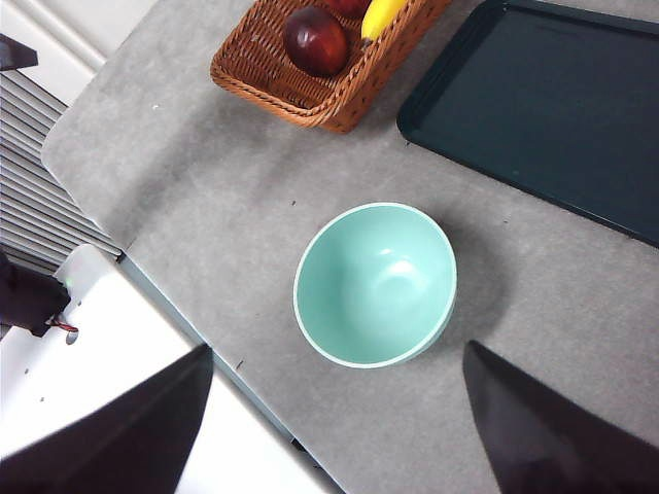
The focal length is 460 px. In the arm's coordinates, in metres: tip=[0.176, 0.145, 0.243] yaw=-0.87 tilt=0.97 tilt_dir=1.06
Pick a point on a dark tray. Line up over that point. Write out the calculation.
Dark tray: pixel (539, 97)
Where the gripper would land: (494, 445)
Error right in the image ≈ 0.078 m
Error up in the image ≈ 0.254 m
Image right, in the arm's axes = (cos(yaw), sin(yaw)) = (cos(-0.87), sin(-0.87)) = (0.645, -0.764)
Image up, in the arm's axes = (-sin(yaw), cos(yaw)) = (0.764, 0.645)
Move = error right × image right + error up × image up = 0.078 × (0.645, -0.764) + 0.254 × (0.764, 0.645) = (0.244, 0.104) m
Goal = tip + move = (0.176, 0.145) + (0.244, 0.104) = (0.420, 0.249) m
Length of the move = √(0.244² + 0.104²) = 0.265 m
Lined up already (within 0.02 m)? 0.265 ≥ 0.02, so no
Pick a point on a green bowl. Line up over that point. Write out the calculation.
Green bowl: pixel (376, 277)
Where the gripper would land: (494, 445)
Error right in the image ≈ -0.070 m
Error up in the image ≈ 0.125 m
Image right, in the arm's axes = (cos(yaw), sin(yaw)) = (cos(-0.87), sin(-0.87)) = (0.645, -0.764)
Image up, in the arm's axes = (-sin(yaw), cos(yaw)) = (0.764, 0.645)
Move = error right × image right + error up × image up = -0.070 × (0.645, -0.764) + 0.125 × (0.764, 0.645) = (0.050, 0.134) m
Goal = tip + move = (0.176, 0.145) + (0.050, 0.134) = (0.226, 0.279) m
Length of the move = √(0.050² + 0.134²) = 0.143 m
Lined up already (within 0.02 m)? 0.143 ≥ 0.02, so no
